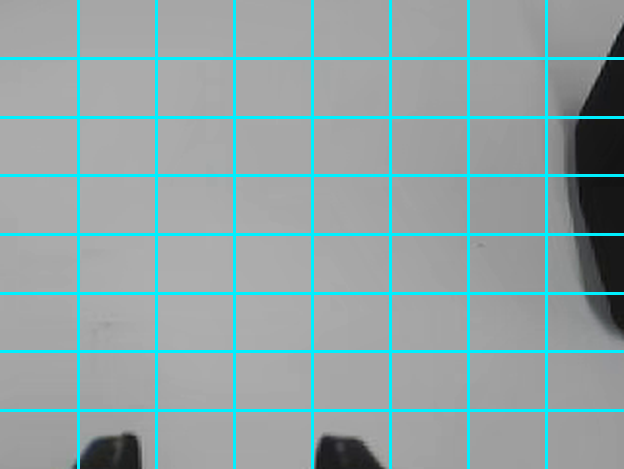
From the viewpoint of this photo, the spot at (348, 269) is 37.8 centimetres away.
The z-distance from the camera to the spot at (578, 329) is 37.2 centimetres.
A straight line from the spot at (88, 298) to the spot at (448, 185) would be 16.1 centimetres long.
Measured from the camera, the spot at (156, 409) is 32.6 centimetres away.
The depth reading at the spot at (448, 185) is 41.6 centimetres.
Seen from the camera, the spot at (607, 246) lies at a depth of 37.8 centimetres.
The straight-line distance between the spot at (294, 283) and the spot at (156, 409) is 7.7 centimetres.
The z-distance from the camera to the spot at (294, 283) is 37.0 centimetres.
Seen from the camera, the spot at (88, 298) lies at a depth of 35.5 centimetres.
